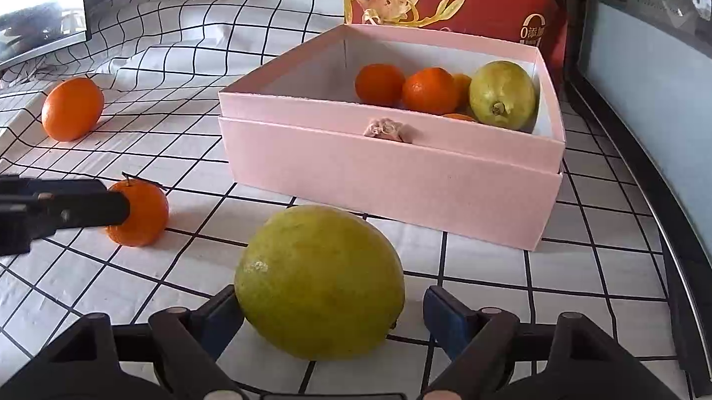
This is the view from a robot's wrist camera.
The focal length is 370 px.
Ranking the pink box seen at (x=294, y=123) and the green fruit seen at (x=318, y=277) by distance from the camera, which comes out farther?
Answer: pink box
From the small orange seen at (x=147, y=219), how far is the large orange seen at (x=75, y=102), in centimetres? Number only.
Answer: 25.2
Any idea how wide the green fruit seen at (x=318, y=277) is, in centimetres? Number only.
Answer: 5.2
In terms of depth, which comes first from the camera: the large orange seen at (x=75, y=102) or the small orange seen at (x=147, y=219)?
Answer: small orange
